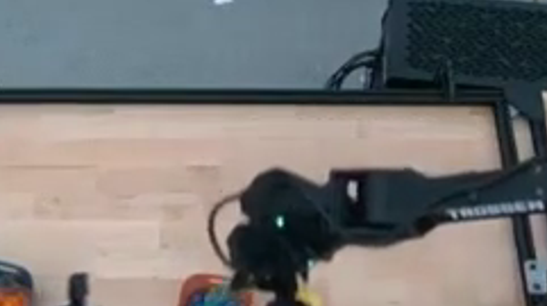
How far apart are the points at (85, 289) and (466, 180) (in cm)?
43.0
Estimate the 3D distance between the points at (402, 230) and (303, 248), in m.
0.12
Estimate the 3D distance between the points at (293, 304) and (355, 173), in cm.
17.1
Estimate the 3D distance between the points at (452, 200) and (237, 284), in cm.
30.5
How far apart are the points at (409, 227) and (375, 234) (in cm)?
3.8
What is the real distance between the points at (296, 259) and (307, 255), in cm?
1.6
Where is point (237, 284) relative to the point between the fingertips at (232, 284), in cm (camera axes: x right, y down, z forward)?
0.5, -0.2, -1.9
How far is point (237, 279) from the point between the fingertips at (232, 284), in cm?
2.0
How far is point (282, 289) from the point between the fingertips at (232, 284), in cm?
9.5
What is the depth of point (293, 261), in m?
0.83
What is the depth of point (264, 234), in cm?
81.7
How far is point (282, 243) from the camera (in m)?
0.82
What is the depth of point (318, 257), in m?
0.81
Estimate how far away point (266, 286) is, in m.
0.86
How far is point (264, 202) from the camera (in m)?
0.76
